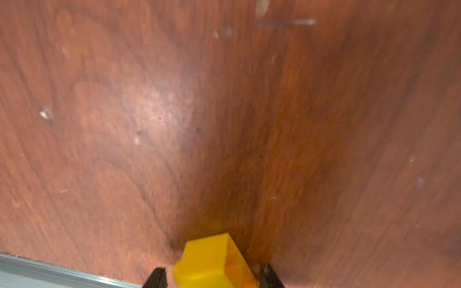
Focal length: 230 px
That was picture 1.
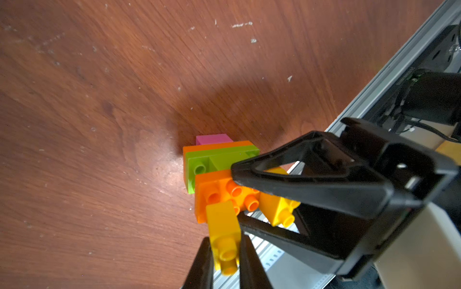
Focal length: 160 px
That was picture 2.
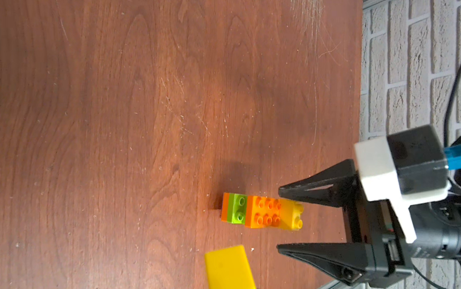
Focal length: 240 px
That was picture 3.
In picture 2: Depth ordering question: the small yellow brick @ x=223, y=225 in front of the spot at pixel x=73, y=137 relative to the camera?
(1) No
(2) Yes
2
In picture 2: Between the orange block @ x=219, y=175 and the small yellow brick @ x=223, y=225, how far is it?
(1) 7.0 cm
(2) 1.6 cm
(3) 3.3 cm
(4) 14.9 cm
3
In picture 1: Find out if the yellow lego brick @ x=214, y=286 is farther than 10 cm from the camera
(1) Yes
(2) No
2
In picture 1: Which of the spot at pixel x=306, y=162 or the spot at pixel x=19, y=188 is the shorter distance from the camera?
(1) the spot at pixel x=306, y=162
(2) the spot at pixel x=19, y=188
1
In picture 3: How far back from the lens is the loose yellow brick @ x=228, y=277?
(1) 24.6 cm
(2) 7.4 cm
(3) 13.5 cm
2
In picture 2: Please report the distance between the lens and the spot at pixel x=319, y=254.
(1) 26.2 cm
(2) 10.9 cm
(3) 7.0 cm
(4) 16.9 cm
2
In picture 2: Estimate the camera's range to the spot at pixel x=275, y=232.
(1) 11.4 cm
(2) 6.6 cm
1
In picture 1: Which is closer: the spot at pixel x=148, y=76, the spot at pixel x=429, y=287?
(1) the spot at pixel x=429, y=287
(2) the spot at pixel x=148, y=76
2
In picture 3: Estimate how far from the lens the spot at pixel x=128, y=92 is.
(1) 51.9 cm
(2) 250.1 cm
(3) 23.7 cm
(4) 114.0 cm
3
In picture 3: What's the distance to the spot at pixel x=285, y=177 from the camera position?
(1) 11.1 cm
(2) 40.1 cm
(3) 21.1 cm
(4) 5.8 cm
2
